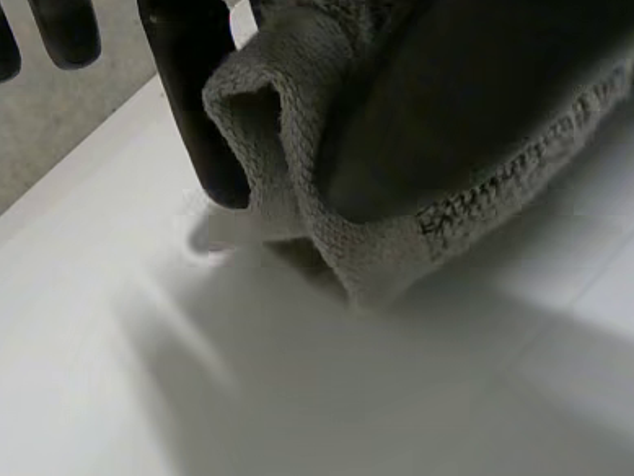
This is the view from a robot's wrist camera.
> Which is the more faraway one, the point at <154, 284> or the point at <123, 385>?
the point at <154, 284>
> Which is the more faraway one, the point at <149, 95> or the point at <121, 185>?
the point at <149, 95>
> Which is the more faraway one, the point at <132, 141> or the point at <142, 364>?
the point at <132, 141>
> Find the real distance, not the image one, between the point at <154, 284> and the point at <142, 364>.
about 52 millimetres
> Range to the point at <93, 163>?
about 506 millimetres
